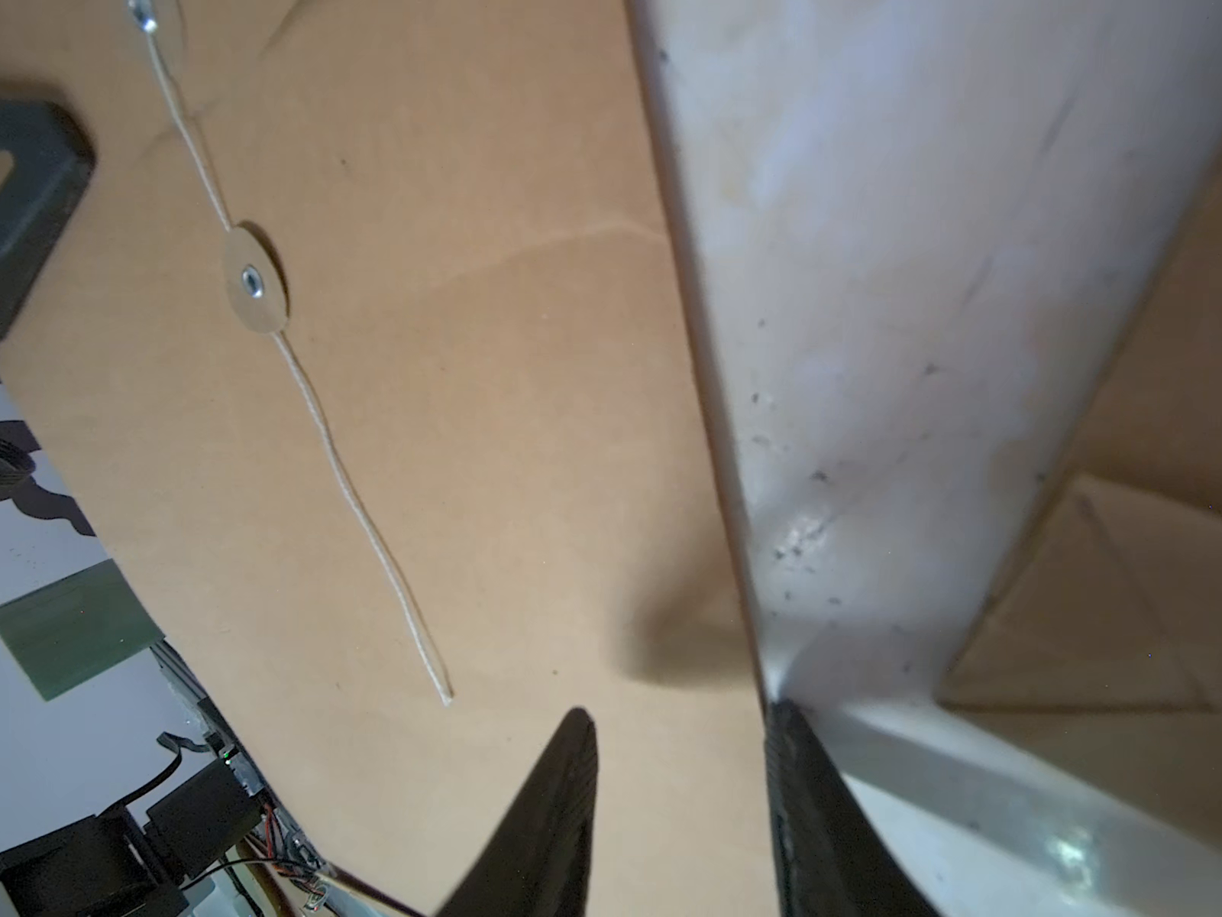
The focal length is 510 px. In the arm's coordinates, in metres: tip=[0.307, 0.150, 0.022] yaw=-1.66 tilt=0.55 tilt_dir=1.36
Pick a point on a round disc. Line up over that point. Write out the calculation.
Round disc: at (256, 277)
Where the gripper would land: (705, 697)
Offset right in the image ~ -0.125 m
Offset up in the image ~ 0.068 m
Image right, in the arm's axes = (cos(yaw), sin(yaw)) = (cos(-1.66), sin(-1.66)) = (-0.089, -0.996)
Image up, in the arm's axes = (-sin(yaw), cos(yaw)) = (0.996, -0.089)
Move = offset right * image right + offset up * image up = -0.125 * (-0.089, -0.996) + 0.068 * (0.996, -0.089) = (0.079, 0.118) m
Goal = tip + move = (0.307, 0.150) + (0.079, 0.118) = (0.386, 0.268) m
Length of the move = sqrt(0.079**2 + 0.118**2) = 0.142 m
Already lined up (within 0.02 m)? 0.142 >= 0.02, so no
